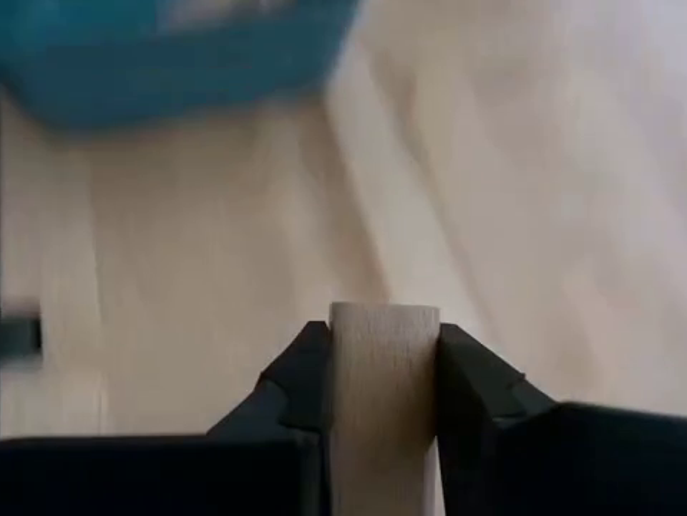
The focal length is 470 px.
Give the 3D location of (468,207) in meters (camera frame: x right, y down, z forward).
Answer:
(0.069, -0.028, 0.259)

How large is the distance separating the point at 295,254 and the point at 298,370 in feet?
0.516

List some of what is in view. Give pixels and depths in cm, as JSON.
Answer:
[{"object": "tan block", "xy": [384, 394], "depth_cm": 8.9}]

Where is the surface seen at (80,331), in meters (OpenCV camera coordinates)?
(-0.119, 0.033, 0.202)

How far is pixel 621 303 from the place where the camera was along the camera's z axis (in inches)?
9.82

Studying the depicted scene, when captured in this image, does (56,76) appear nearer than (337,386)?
No

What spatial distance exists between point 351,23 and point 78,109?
147mm

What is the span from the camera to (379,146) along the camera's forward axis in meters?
0.265

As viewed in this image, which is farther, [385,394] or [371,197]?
[371,197]

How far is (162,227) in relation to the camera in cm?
22.8

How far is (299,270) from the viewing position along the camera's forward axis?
230 mm

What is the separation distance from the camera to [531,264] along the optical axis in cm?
25.0

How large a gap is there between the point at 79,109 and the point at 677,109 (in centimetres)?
36.1

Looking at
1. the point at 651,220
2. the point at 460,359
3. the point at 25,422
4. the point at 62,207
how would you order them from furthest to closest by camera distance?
1. the point at 651,220
2. the point at 62,207
3. the point at 25,422
4. the point at 460,359

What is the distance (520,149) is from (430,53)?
85 mm

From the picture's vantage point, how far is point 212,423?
0.197m

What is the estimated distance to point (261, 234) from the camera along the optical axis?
0.234 m

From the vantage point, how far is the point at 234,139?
25.4 centimetres
